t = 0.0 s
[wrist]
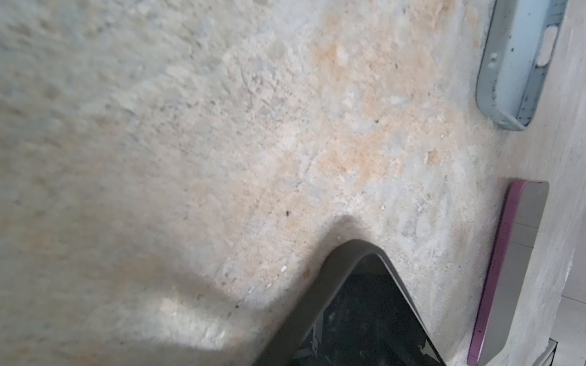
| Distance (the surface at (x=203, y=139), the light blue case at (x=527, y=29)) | 22.0 centimetres |
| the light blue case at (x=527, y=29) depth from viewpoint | 20.4 centimetres |
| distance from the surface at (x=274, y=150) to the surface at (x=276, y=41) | 2.7 centimetres |
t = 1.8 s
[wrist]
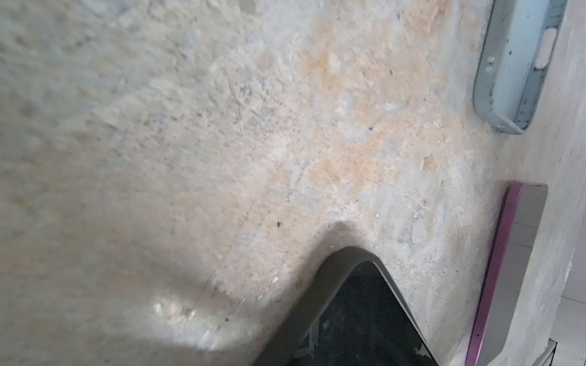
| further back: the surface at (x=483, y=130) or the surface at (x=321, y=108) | the surface at (x=483, y=130) |
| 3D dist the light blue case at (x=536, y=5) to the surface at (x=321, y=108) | 18.8 centimetres |
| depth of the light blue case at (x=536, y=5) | 20.5 centimetres |
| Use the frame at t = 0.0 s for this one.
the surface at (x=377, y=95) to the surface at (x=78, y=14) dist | 9.4 centimetres |
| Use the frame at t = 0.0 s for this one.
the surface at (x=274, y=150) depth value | 9.2 centimetres |
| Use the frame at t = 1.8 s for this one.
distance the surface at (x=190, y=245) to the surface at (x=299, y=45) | 6.0 centimetres |
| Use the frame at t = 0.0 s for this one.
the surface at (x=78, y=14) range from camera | 5.7 centimetres |
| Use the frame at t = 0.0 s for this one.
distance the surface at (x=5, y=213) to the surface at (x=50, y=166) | 1.1 centimetres |
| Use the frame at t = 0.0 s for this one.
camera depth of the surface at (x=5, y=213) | 5.3 centimetres |
